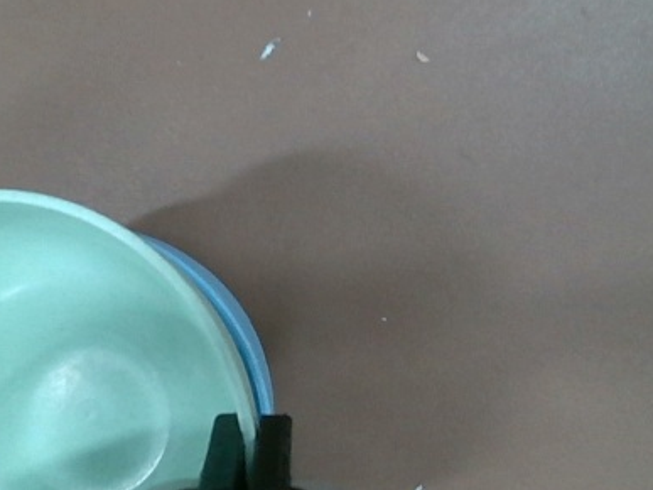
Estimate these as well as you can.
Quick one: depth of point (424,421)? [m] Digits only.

0.253

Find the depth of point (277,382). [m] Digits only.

0.256

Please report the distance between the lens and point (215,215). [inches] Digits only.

9.9

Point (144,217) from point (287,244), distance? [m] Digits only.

0.058

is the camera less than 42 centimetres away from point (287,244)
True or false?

true

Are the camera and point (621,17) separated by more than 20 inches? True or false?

false

